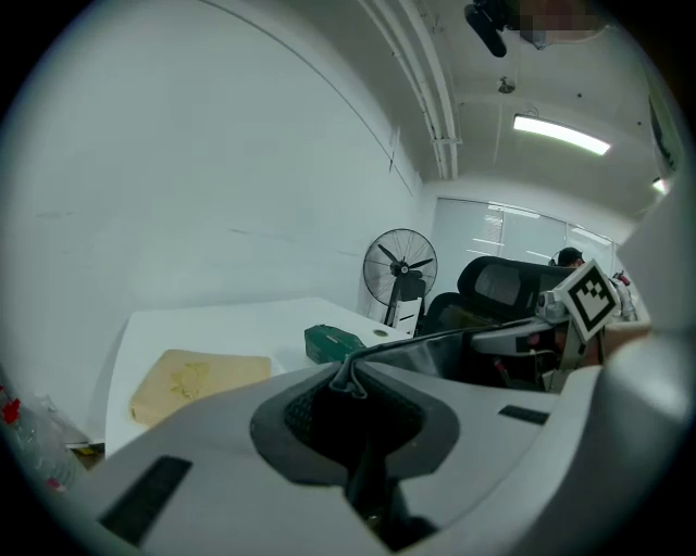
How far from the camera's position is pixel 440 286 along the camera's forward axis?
2564 millimetres

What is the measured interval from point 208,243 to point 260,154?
47.2cm

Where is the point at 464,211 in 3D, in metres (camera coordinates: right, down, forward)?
(2.017, -1.167, 2.327)

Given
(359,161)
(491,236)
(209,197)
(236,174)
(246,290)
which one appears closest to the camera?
(209,197)

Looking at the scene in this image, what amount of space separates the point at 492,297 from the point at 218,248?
1.016 m

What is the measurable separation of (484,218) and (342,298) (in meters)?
2.704

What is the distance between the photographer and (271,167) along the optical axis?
671 millimetres

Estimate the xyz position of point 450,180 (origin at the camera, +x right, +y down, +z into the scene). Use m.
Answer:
(1.869, -1.775, 2.393)

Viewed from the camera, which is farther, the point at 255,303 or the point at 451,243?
the point at 451,243

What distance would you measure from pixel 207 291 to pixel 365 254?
4.255 feet

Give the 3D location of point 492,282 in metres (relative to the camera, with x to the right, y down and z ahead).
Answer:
(0.443, 0.011, 0.404)

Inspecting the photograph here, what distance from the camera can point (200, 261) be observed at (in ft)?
1.766

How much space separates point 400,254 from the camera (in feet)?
5.434

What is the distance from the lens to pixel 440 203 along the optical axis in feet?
8.332

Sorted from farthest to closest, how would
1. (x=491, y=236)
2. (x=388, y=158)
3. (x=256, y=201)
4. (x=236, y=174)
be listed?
1. (x=491, y=236)
2. (x=388, y=158)
3. (x=256, y=201)
4. (x=236, y=174)

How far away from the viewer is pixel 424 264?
5.394 ft

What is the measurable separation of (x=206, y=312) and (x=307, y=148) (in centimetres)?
97.7

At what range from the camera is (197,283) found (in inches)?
21.33

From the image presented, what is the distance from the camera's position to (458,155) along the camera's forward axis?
7.418 feet

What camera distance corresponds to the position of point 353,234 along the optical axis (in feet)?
4.401

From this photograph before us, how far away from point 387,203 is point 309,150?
3.712 ft

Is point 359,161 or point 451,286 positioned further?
point 451,286

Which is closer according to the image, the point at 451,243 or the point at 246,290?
the point at 246,290
